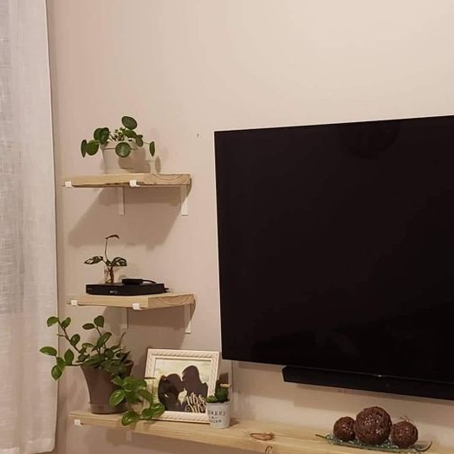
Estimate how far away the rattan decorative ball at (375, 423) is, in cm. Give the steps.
Edges: (373, 406), (373, 446)
Physical span ≈ 12.4 cm
Apparent span = 446 - 406 = 40 px
Focal length ≈ 1100 px
Depth = focal length * physical span / apparent span = 1100 * 12.4 / 40 = 341.0 cm
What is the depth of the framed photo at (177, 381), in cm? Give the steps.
Edges: (144, 379), (218, 379)
Physical span ≈ 26.7 cm
Apparent span = 218 - 144 = 74 px
Depth = focal length * physical span / apparent span = 1100 * 26.7 / 74 = 396.9 cm
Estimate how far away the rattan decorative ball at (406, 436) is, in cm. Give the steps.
Edges: (404, 419), (404, 450)
Physical span ≈ 9.2 cm
Apparent span = 450 - 419 = 31 px
Depth = focal length * physical span / apparent span = 1100 * 9.2 / 31 = 326.5 cm
